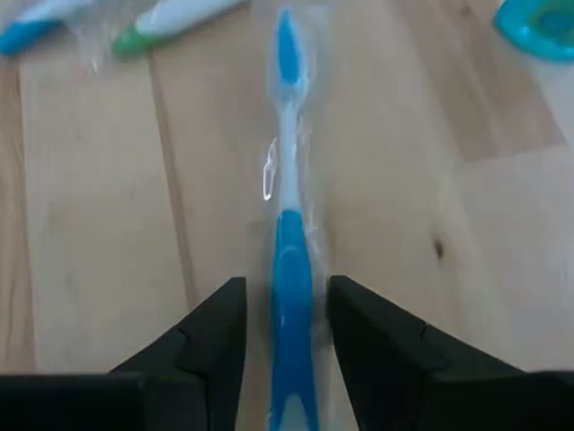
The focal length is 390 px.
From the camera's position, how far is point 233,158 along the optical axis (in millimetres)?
123

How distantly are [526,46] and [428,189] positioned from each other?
6.9 cm

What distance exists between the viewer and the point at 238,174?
0.400ft

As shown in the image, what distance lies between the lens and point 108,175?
0.117 metres

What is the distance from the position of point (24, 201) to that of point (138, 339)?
0.181ft

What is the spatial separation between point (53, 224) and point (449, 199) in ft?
0.403

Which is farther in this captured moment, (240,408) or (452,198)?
(452,198)

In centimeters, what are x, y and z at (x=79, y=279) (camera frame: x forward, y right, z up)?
(10.7, -6.0, -1.9)

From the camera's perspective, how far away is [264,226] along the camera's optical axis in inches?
4.64

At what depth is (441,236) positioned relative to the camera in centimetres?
12.3

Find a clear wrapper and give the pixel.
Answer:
[287, 180]

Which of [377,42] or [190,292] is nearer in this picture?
[190,292]

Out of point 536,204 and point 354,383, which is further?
point 536,204

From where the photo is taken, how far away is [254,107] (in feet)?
0.425

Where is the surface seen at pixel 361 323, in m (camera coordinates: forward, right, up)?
(0.083, 0.016, -0.023)

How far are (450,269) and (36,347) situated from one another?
121mm

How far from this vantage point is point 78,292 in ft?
0.347

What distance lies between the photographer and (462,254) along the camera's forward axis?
0.122 metres
